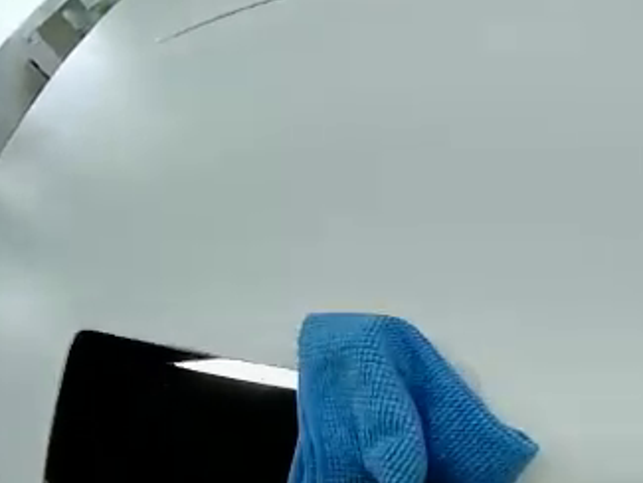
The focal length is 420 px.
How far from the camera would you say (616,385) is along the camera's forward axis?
106 mm

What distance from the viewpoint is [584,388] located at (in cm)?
11.0

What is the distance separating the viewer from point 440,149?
18.2 centimetres

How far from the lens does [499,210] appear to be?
155 mm

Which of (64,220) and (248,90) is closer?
(248,90)

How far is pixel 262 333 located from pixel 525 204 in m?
0.120

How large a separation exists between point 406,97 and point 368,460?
17.7 centimetres

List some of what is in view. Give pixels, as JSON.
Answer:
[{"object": "dark mirror", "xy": [159, 460]}]

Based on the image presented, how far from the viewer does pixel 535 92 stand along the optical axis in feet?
0.590

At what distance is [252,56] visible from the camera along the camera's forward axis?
11.69 inches

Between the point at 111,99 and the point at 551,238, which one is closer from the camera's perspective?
the point at 551,238

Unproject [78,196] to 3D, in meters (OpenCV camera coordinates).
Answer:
(-0.207, -0.045, 0.310)

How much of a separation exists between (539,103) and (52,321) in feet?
1.066

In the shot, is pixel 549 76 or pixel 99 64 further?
pixel 99 64

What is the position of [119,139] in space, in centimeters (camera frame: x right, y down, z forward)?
(-17.5, -9.3, 32.3)

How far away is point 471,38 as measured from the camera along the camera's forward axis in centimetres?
21.8

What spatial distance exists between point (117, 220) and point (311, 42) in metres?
0.180

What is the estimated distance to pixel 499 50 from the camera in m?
0.204
